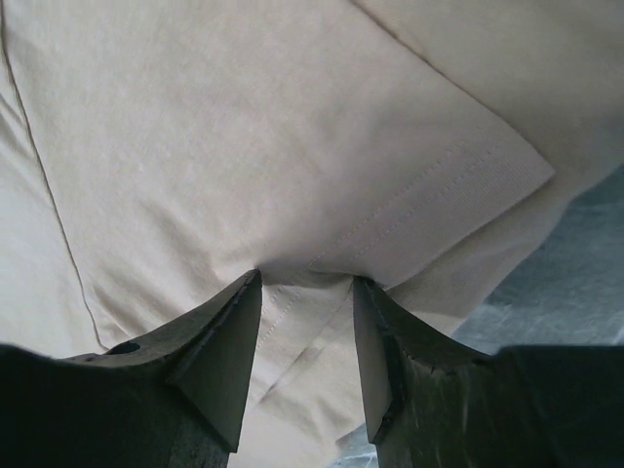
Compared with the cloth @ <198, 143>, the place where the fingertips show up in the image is lower.
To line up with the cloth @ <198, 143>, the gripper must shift left.
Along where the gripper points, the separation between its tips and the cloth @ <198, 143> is 3.6 cm.
